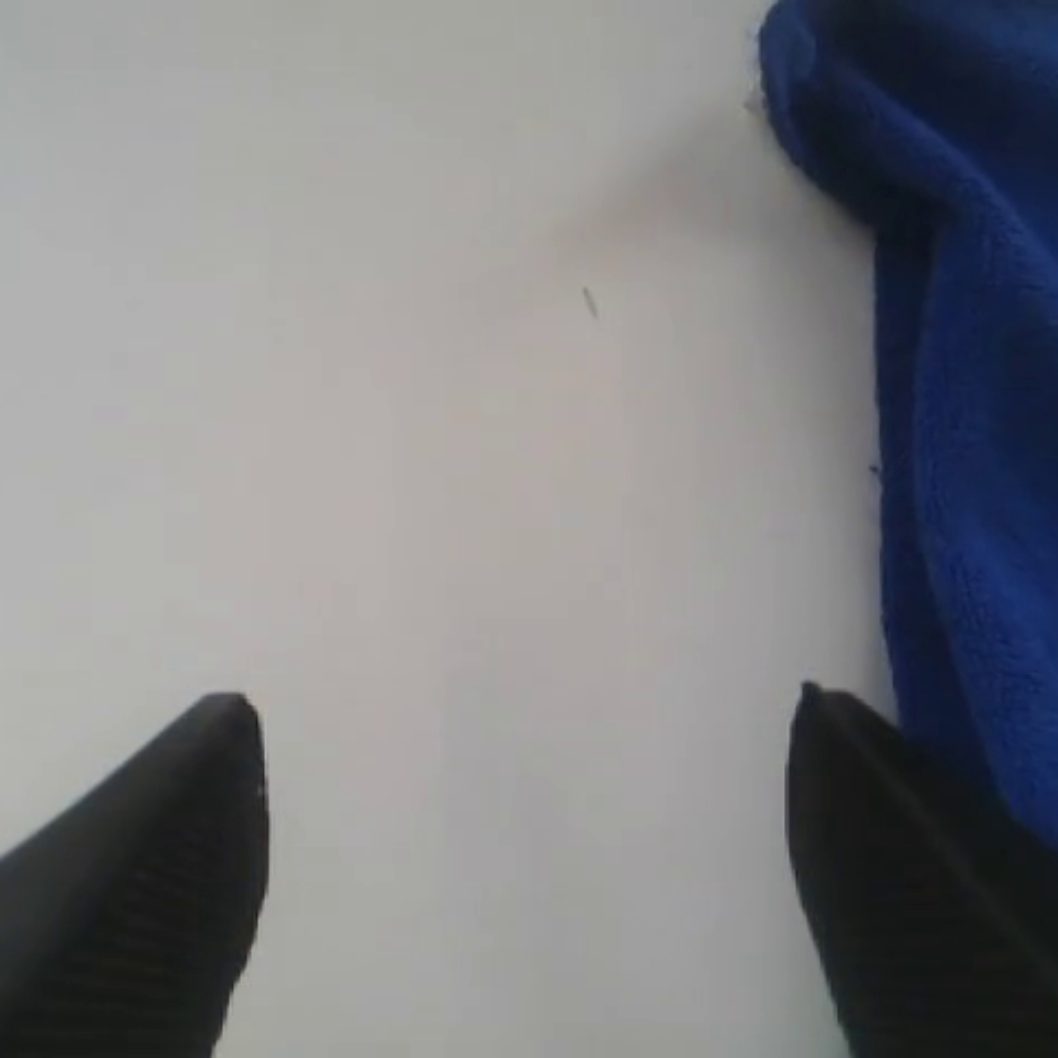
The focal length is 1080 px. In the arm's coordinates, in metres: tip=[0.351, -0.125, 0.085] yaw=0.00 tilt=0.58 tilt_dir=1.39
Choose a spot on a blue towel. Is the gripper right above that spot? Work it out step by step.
Blue towel: pixel (1023, 148)
Going straight down, the gripper lands at: (467, 744)
Offset right in the picture ≈ 0.107 m
Offset up in the picture ≈ 0.115 m
Picture right, in the arm's axes = (cos(yaw), sin(yaw)) = (cos(0.00), sin(0.00)) = (1.000, 0.000)
Picture up, in the arm's axes = (-sin(yaw), cos(yaw)) = (0.000, 1.000)
Move = offset right * picture right + offset up * picture up = 0.107 * (1.000, 0.000) + 0.115 * (0.000, 1.000) = (0.107, 0.115) m
Goal = tip + move = (0.351, -0.125) + (0.107, 0.115) = (0.458, -0.010) m
Distance to move = sqrt(0.107^2 + 0.115^2) = 0.157 m
Lined up (within 0.02 m)? 0.157 >= 0.02, so no
